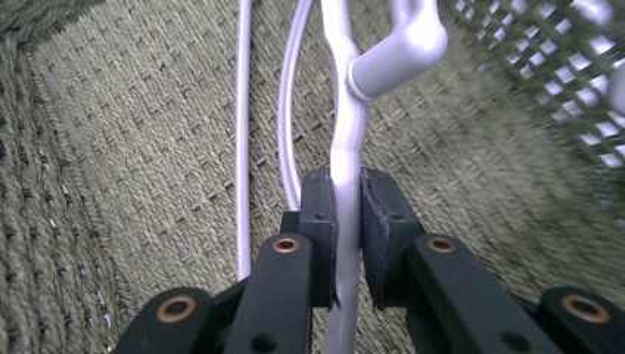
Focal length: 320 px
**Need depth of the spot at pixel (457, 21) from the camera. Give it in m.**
around 0.182 m

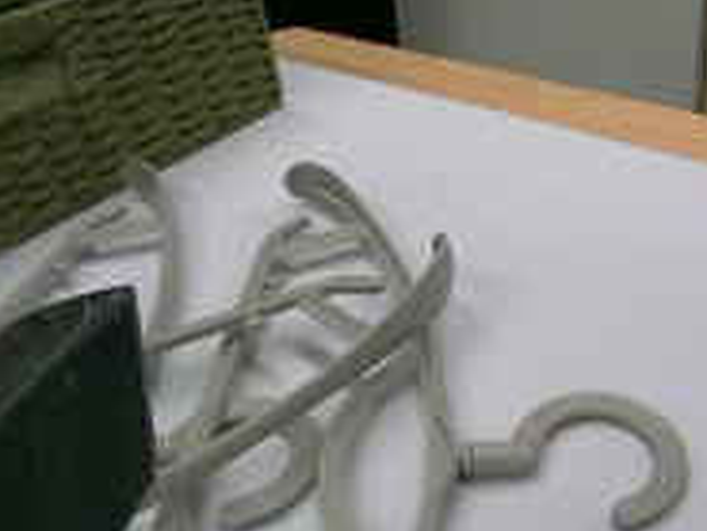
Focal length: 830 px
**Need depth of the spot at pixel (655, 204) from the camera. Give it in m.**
around 0.425 m

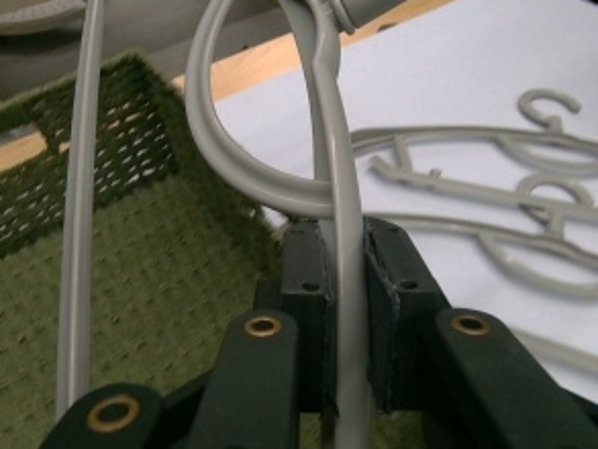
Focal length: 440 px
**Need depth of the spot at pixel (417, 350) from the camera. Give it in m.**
around 0.077 m

